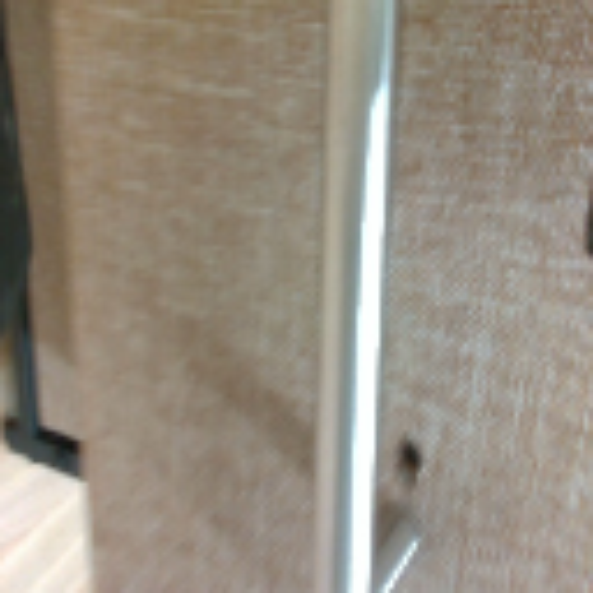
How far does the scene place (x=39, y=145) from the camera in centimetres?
38.6

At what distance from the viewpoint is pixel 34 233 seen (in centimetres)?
40.3

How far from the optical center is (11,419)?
0.432 m

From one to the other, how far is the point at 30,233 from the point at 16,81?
0.077 m

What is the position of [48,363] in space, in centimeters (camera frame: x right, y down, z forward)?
(-18.1, 3.7, 41.9)

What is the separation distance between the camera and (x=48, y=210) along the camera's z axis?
0.396 m

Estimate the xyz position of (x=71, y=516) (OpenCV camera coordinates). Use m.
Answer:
(-0.196, 0.145, 0.502)

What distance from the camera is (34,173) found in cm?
39.5

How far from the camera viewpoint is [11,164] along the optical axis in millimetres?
396

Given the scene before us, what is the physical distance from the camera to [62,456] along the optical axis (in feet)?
1.397

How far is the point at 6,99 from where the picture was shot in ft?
1.271

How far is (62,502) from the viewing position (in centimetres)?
49.2

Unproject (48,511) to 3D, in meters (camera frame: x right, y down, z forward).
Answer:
(-0.206, 0.134, 0.477)
